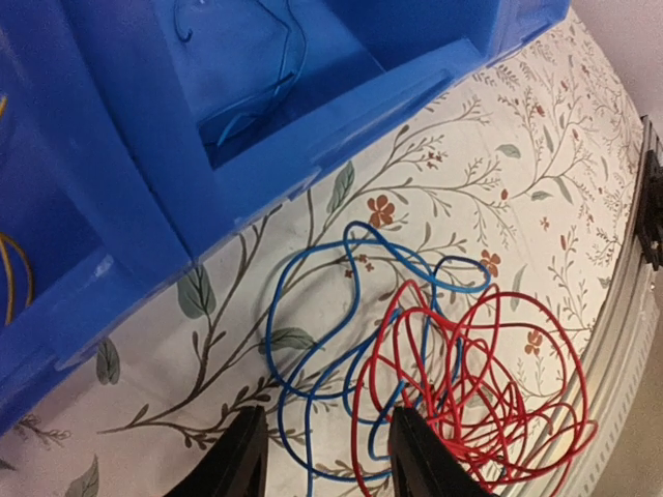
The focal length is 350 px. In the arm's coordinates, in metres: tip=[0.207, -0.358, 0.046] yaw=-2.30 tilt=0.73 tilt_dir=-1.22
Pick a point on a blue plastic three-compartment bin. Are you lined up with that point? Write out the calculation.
Blue plastic three-compartment bin: pixel (182, 114)
Going straight down, the gripper lands at: (290, 392)
Error right in the image: about -0.042 m
Error up in the image: about 0.064 m
Image right, in the arm's axes = (cos(yaw), sin(yaw)) = (cos(-2.30), sin(-2.30)) = (-0.666, -0.746)
Image up, in the arm's axes = (-sin(yaw), cos(yaw)) = (0.746, -0.666)
Move = error right * image right + error up * image up = -0.042 * (-0.666, -0.746) + 0.064 * (0.746, -0.666) = (0.076, -0.011) m
New position = tip + move = (0.207, -0.358) + (0.076, -0.011) = (0.283, -0.369) m
Distance to move = sqrt(0.076^2 + (-0.011)^2) = 0.077 m
Lined up (within 0.02 m)? 0.077 >= 0.02, so no
